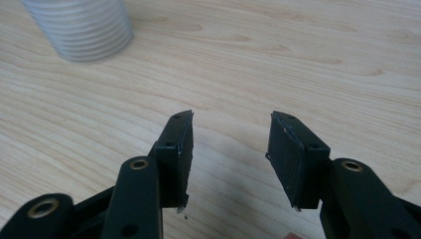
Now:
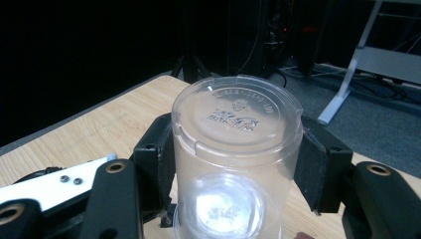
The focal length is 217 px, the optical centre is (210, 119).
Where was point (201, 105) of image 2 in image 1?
out of view
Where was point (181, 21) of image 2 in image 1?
out of view
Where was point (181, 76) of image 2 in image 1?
out of view
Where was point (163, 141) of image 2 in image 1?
on the gripper
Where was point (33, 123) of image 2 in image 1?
out of view
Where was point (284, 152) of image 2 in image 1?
moved
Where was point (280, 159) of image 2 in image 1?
moved
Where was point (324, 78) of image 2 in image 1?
out of view
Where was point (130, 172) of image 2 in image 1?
on the gripper
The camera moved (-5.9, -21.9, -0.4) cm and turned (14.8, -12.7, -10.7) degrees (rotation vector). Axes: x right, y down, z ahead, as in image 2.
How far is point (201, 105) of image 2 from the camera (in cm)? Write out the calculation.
Same point in image 1: out of view, so can't triangulate
Depth ≈ 9.0 cm
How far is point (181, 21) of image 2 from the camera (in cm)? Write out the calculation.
Same point in image 1: out of view, so can't triangulate
Depth ≈ 136.0 cm
